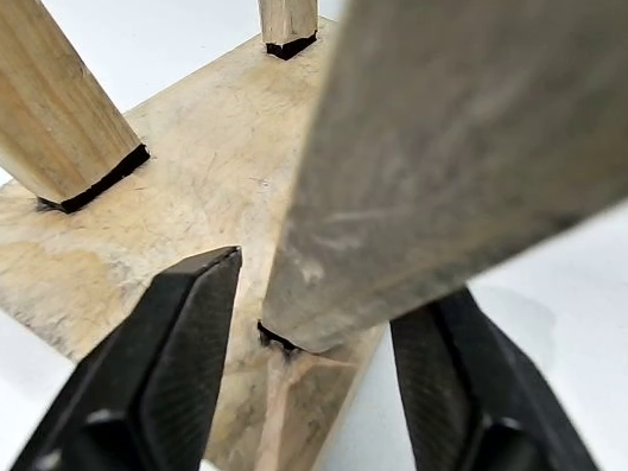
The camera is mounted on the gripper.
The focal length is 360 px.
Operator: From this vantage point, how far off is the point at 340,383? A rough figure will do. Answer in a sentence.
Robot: From where the picture was taken, the point at 340,383 is about 11 centimetres away.
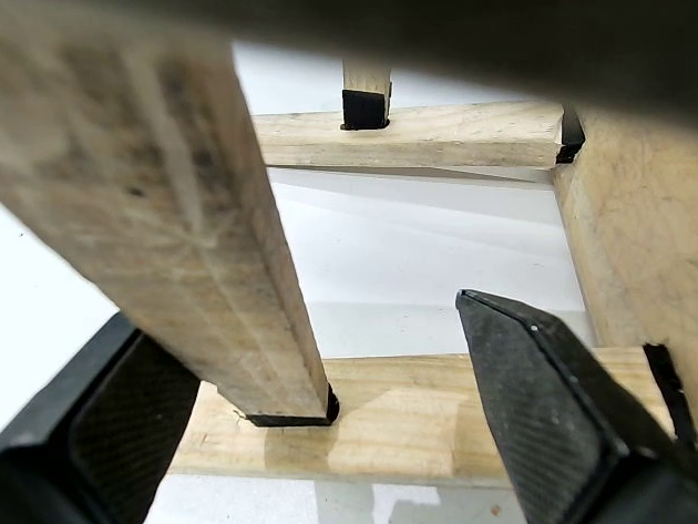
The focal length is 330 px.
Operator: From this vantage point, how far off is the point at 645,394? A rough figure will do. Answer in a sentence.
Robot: From where the picture was taken, the point at 645,394 is about 9 centimetres away.
